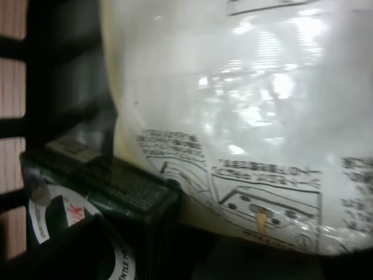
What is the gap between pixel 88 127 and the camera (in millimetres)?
132

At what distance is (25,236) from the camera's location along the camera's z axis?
0.134 metres

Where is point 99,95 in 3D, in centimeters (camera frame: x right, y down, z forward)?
(-4.2, -2.1, 12.9)

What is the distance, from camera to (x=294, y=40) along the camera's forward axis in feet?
0.186

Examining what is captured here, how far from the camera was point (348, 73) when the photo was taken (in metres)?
0.054

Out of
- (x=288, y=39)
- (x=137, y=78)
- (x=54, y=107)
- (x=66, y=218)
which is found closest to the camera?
(x=288, y=39)

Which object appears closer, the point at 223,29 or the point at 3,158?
the point at 223,29

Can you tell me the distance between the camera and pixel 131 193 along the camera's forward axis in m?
0.089

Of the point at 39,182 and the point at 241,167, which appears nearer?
the point at 241,167

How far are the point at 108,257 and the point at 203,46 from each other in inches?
2.94

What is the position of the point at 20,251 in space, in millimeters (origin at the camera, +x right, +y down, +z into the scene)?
(-81, 55, 133)

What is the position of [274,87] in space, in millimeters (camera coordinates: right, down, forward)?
(21, -12, 59)

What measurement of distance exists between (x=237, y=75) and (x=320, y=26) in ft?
0.069

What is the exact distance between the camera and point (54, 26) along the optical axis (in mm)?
125

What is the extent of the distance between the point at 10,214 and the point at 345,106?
0.467 feet

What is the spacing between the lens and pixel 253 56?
0.060m

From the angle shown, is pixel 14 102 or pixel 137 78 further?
pixel 14 102

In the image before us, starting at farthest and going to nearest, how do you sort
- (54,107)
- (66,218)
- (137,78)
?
(54,107)
(66,218)
(137,78)

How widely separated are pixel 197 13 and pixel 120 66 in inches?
1.30

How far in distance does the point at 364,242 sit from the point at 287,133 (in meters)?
0.032

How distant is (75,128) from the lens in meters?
0.134

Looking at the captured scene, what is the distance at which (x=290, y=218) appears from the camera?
63mm

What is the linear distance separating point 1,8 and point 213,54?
0.095 metres
